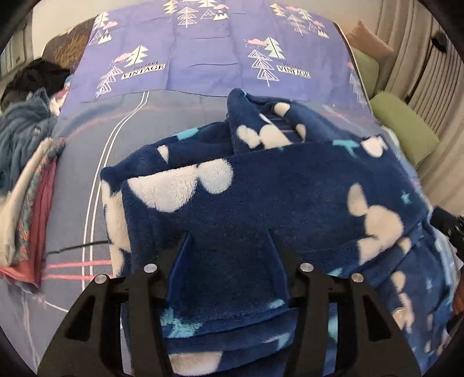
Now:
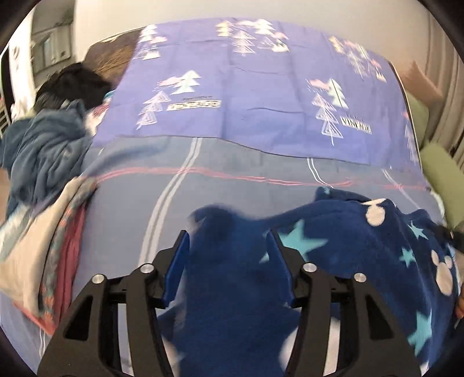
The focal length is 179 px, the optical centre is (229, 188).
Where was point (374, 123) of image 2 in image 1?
[314, 70]
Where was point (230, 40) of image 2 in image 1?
[175, 16]
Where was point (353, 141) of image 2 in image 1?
[290, 83]
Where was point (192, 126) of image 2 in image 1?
[142, 85]
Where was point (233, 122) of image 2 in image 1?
[176, 77]
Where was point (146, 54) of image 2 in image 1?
[100, 39]
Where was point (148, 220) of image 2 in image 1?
[107, 139]
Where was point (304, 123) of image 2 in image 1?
[239, 71]
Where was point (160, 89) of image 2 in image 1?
[114, 65]
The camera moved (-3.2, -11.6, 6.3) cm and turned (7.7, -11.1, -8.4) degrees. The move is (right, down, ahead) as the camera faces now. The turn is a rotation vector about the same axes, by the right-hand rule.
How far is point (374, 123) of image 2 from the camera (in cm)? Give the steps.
In image 1: (314, 70)
Lens distortion: too large to triangulate
Estimated depth ≈ 52.4 cm
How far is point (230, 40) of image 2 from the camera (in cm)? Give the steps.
In image 1: (175, 16)
Lens distortion: too large to triangulate
Estimated depth ≈ 59.5 cm
